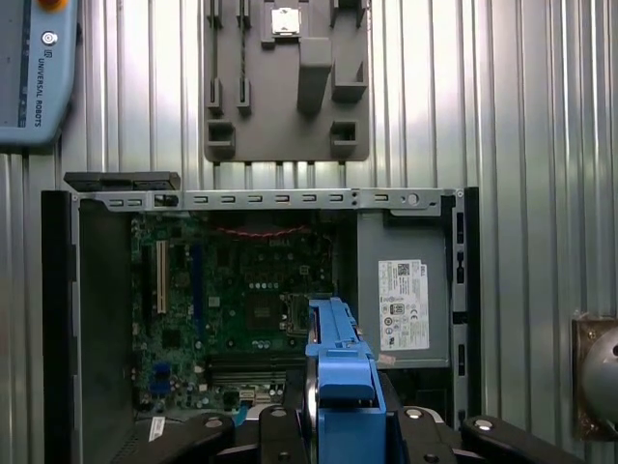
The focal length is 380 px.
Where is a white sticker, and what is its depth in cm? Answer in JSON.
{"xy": [404, 308], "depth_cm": 33.2}
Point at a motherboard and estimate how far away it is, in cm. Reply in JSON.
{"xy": [222, 294], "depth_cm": 46.6}
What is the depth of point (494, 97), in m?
0.502
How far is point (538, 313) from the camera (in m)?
0.500
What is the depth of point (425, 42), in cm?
49.9
